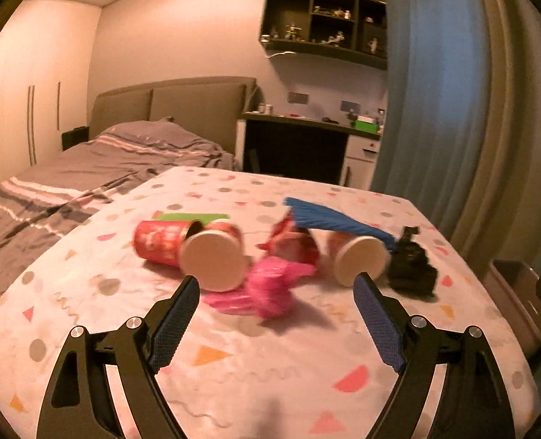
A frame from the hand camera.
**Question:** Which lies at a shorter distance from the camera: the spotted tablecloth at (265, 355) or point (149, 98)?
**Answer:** The spotted tablecloth at (265, 355)

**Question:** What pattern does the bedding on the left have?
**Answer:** The bedding has stripes.

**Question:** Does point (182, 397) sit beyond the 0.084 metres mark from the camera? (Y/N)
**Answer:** Y

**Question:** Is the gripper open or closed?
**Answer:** The gripper is open.

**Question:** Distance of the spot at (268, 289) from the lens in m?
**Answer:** Roughly 0.201 metres

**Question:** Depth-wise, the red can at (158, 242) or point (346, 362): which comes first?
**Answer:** Point (346, 362)

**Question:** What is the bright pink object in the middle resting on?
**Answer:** It is resting on the table covered with a patterned cloth.

